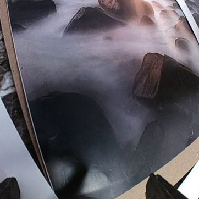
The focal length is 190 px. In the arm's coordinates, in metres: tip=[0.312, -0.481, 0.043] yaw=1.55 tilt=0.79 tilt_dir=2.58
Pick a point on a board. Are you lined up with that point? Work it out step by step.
Board: pixel (174, 167)
Spot straight below the gripper: (66, 179)
Offset right in the picture ≈ 0.113 m
Offset up in the picture ≈ -0.009 m (measured parallel to the ground, though from here the point appears above the landing spot)
Picture right, in the arm's axes = (cos(yaw), sin(yaw)) = (cos(1.55), sin(1.55)) = (0.021, 1.000)
Picture up, in the arm's axes = (-sin(yaw), cos(yaw)) = (-1.000, 0.021)
Move = offset right × picture right + offset up × picture up = 0.113 × (0.021, 1.000) + (-0.009) × (-1.000, 0.021) = (0.011, 0.113) m
New position = tip + move = (0.312, -0.481) + (0.011, 0.113) = (0.323, -0.368) m
Distance to move = √(0.011² + 0.113²) = 0.114 m
Lined up (within 0.02 m)? 0.114 ≥ 0.02, so no
